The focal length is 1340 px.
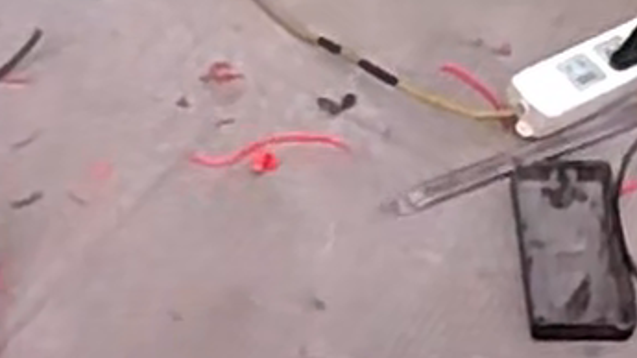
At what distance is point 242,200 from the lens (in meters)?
1.039

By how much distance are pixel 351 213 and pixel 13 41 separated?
329 millimetres

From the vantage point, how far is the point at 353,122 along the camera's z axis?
3.565 feet

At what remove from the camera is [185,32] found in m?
1.143

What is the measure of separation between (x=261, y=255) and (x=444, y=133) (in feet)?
0.612

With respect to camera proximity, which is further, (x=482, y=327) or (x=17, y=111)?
(x=17, y=111)

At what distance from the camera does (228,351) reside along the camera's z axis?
0.954 meters

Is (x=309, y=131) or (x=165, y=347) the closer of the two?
(x=165, y=347)

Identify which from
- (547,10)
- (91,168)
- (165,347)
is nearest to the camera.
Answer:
(165,347)

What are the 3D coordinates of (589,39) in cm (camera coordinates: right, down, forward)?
(23.2, -11.9, 112.8)

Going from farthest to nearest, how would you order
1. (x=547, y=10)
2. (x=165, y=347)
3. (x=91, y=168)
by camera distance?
(x=547, y=10)
(x=91, y=168)
(x=165, y=347)

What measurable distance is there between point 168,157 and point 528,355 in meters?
0.323

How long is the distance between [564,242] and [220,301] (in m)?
0.260

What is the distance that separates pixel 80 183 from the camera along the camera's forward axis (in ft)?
3.462

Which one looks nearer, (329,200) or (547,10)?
(329,200)

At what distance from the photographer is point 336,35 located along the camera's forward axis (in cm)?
114.3

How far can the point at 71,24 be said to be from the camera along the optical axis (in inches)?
44.99

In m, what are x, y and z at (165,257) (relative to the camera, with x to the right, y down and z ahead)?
(-0.114, 0.058, 1.012)

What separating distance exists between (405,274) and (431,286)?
0.022 metres

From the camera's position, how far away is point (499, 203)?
1034 mm

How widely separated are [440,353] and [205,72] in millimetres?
318

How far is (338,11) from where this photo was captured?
1159 mm

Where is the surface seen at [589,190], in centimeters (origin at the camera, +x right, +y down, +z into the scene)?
(21.1, 1.0, 102.9)
